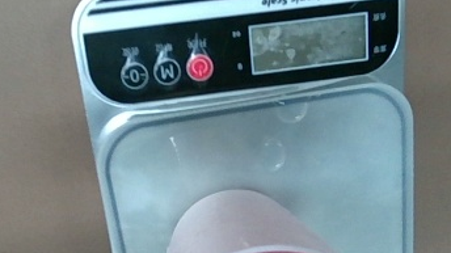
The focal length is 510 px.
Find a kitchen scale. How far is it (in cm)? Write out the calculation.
Location: (256, 79)
Opposite edges: (97, 171), (411, 149)
Apparent size = sqrt((411 - 97)^2 + (171 - 149)^2) = 315 px
True size ≈ 14.5 cm
Distance = focal length * true size / apparent size = 510 * 14.5 / 315 = 23.5 cm
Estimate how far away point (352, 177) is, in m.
0.238
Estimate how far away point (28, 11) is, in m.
0.232
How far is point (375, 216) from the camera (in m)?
0.245
